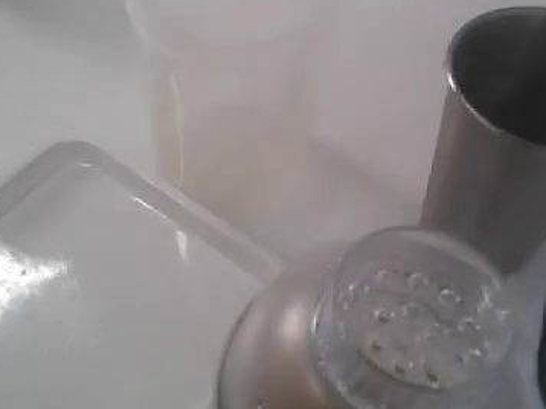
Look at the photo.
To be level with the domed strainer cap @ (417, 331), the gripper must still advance 4.4 centimetres.
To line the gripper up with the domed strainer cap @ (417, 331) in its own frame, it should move 4.1 centimetres right and 2.6 centimetres down.
